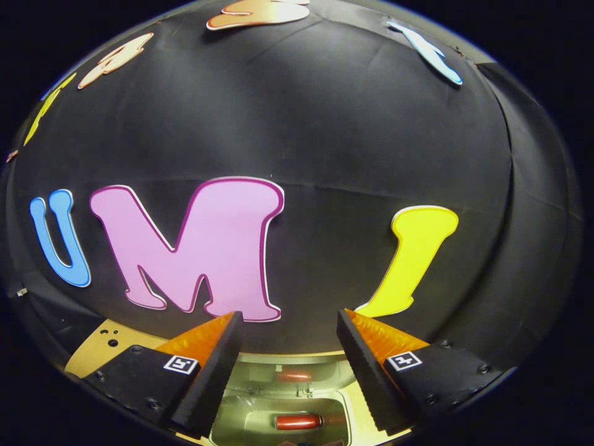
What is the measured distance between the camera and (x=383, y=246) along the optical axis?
299 mm

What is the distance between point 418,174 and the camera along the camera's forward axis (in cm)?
26.0

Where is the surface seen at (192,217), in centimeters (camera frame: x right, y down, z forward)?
(-14.5, -0.9, 24.9)

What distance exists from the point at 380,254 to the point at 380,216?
0.075 metres

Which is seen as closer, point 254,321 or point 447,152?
point 447,152

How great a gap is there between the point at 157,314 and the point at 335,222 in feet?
1.490

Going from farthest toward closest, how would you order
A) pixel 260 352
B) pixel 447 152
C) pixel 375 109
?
pixel 260 352
pixel 447 152
pixel 375 109

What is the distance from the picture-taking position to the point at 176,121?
0.202 meters

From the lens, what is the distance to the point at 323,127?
0.758 feet

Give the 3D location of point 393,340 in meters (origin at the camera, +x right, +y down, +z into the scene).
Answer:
(0.057, 0.075, 0.085)

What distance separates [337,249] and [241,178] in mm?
179

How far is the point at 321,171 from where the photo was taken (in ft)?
0.820

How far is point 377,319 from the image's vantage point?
1.271 feet

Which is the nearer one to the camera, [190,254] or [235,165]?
[235,165]

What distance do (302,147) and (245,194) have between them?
102mm

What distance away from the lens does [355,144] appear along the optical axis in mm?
241

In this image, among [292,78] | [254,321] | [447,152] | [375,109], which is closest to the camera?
[292,78]

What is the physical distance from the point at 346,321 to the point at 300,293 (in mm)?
210

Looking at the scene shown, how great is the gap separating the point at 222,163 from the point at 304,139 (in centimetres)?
11.0

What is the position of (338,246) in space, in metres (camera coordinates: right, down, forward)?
(0.062, 0.039, 0.291)

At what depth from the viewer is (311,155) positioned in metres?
0.242

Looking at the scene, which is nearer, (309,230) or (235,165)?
(235,165)

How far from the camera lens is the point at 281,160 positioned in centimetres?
24.1
